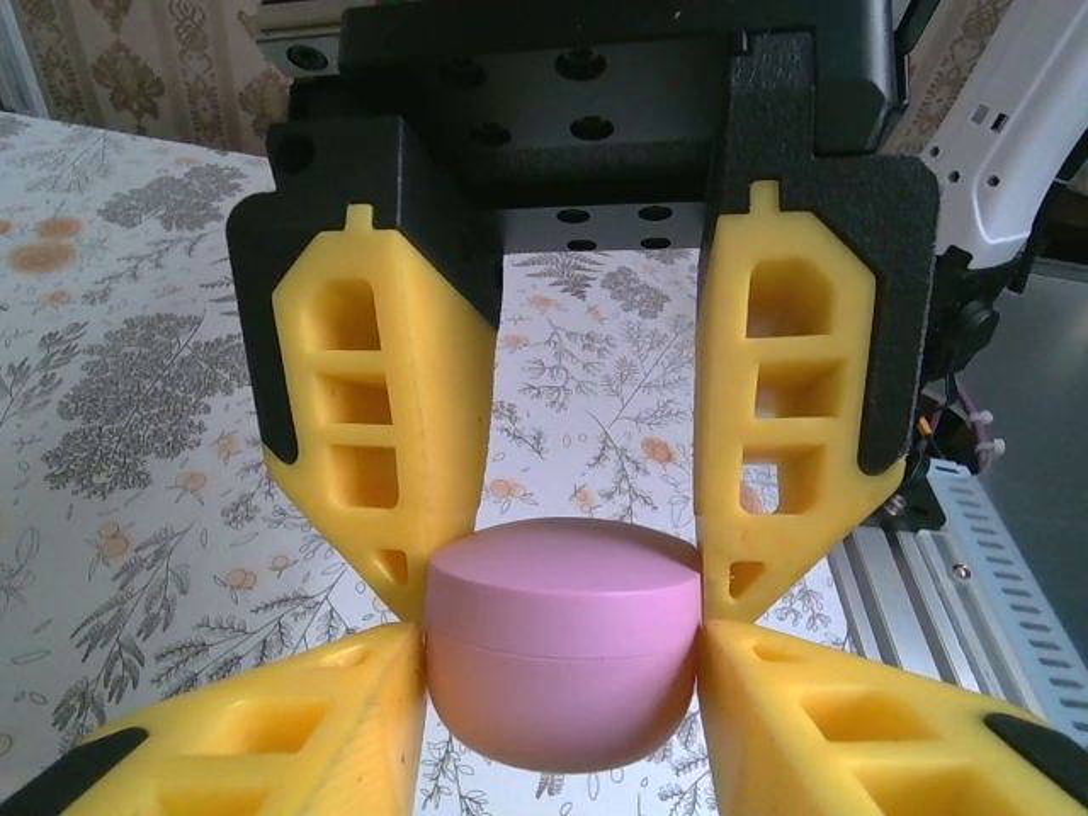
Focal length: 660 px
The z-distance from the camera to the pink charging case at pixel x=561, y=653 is 7.8 cm.
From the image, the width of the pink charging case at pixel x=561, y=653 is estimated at 3.6 cm.
